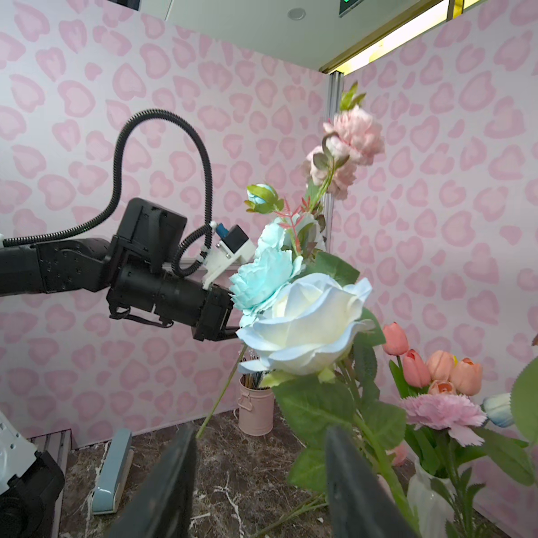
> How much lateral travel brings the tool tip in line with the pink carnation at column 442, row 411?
right: 159 millimeters
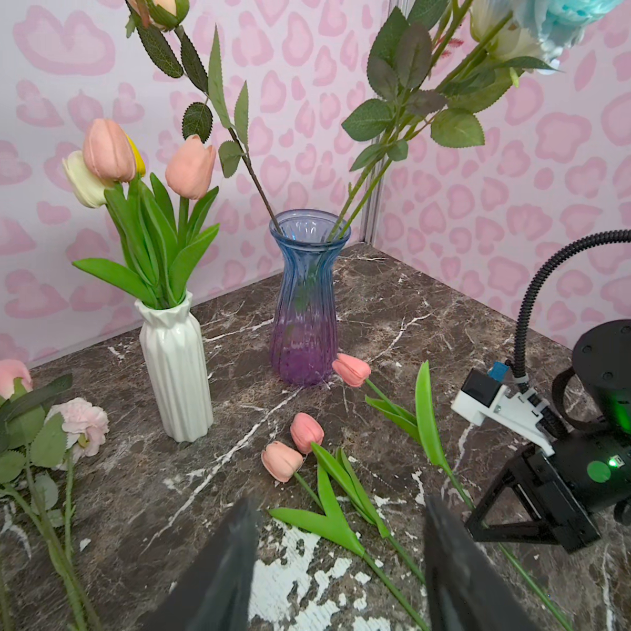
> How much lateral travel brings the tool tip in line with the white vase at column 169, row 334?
left: 170 millimeters
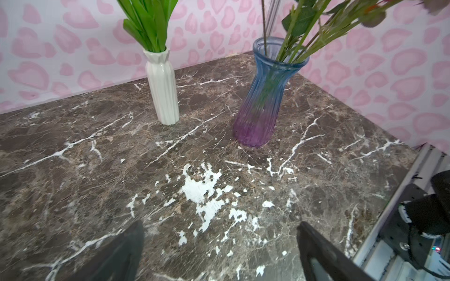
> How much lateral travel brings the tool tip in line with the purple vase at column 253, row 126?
right: 80 millimeters
